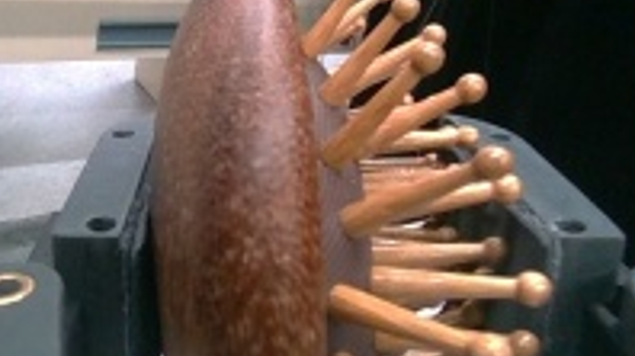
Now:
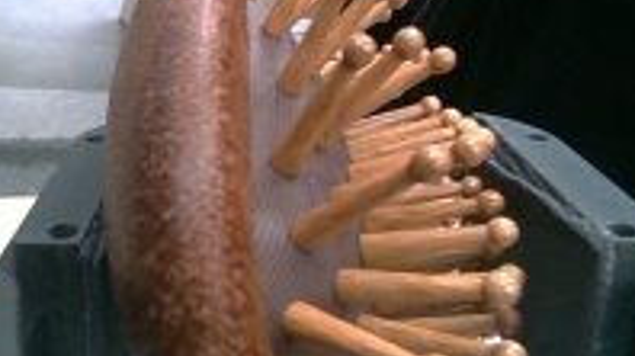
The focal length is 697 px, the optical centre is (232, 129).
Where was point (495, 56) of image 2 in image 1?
[500, 67]
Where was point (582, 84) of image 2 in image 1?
[594, 82]
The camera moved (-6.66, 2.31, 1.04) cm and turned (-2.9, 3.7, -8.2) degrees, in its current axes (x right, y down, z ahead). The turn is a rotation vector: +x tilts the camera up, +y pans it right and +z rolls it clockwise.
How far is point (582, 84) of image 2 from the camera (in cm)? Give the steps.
Match in image 1: (594, 82)
Lens distortion: small
With the camera's turn undone = (594, 82) rotated by (2.9, -3.7, 8.2) degrees = (545, 96)
Shift in x = 545 − 582 = -37 px
Pixels from centre = 545 − 232 = 313 px
Depth = (focal length × move right − pixels from centre × move ahead) / shift = (697 × (-6.66) − 313 × 1.04) / (-37) = (-4642.02 − 325.52) / (-37) = -4967.54 / (-37) = 134.3 cm
